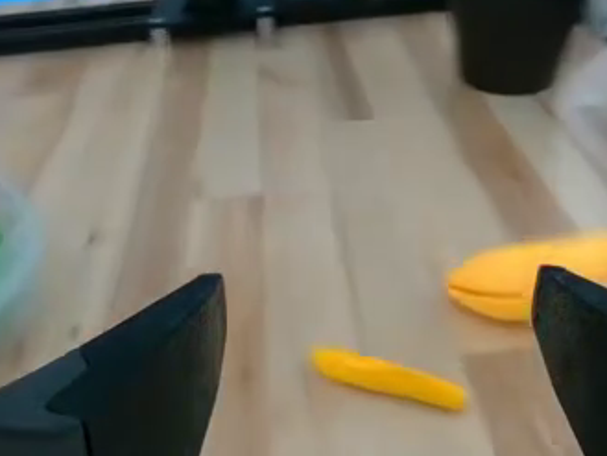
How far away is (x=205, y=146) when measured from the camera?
1.435 feet

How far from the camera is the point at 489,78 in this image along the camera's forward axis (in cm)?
45.7

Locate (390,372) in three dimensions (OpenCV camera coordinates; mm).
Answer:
(37, 61, 256)

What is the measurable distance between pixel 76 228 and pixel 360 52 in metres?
0.31

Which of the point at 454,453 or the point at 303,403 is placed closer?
the point at 454,453

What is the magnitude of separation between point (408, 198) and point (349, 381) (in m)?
0.14

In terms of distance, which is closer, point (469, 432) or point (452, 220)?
point (469, 432)

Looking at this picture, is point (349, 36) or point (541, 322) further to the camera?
point (349, 36)

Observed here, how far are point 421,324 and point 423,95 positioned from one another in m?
0.24

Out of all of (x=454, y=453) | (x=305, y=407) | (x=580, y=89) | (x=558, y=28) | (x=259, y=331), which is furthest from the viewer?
(x=580, y=89)

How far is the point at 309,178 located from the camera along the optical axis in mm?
394

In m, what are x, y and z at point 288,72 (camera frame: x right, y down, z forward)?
(-0.013, -0.139, 0.528)

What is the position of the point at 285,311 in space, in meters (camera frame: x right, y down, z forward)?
(-0.009, 0.041, 0.304)

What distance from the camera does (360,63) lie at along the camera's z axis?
536 mm

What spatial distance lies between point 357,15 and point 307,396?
47.6 cm

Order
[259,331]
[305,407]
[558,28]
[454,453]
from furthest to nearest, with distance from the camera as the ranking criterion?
[558,28], [259,331], [305,407], [454,453]

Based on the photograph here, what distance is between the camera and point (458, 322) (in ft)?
0.94

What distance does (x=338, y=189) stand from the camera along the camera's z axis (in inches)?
15.04

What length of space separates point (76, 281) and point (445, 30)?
430 mm

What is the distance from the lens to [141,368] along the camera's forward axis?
7.2 cm

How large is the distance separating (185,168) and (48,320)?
145 mm

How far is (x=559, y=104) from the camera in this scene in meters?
0.45

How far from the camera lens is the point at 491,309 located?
277 millimetres
